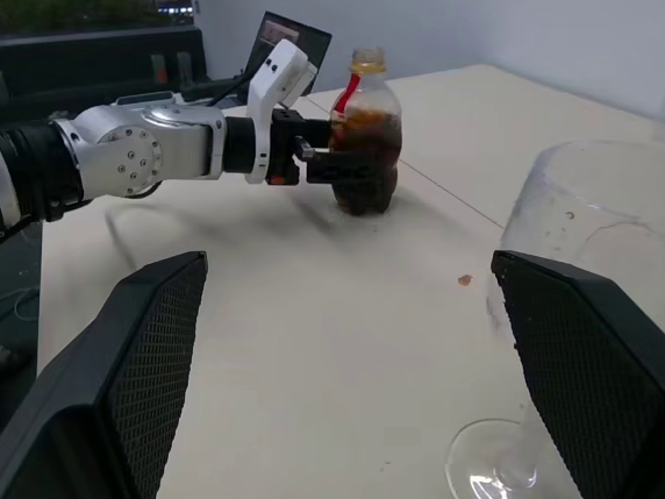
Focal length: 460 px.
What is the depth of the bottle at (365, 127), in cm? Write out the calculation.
True size ≈ 14.2 cm
Edge pixels: (365, 49), (365, 213)
Size in the image = 213 - 49 = 164 px
Depth = focal length · true size / size in the image = 460 · 14.2 / 164 = 39.8 cm
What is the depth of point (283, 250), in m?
0.377
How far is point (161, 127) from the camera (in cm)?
33.4
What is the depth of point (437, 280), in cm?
34.0
